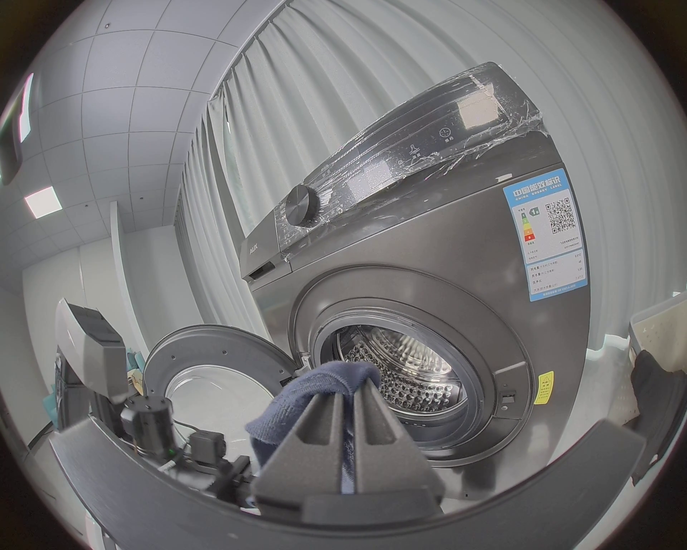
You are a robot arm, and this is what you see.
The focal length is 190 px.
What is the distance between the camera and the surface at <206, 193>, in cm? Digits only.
156.5
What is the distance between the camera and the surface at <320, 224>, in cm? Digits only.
24.3
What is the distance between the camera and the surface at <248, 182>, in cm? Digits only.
121.7
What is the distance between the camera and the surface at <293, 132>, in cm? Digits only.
90.1
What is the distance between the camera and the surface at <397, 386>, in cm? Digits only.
51.2
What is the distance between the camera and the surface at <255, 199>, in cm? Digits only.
121.9
